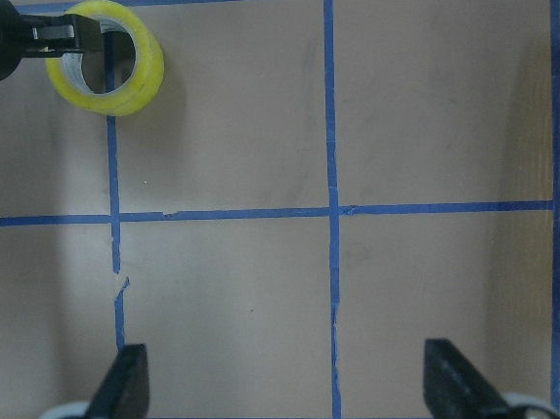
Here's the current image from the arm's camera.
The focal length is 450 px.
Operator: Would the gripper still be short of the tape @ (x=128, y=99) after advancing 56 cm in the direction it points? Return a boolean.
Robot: False
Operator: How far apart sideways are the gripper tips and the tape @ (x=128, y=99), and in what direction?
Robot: 13.5 cm left.
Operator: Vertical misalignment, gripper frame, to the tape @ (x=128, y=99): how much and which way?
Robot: 11.7 cm up.
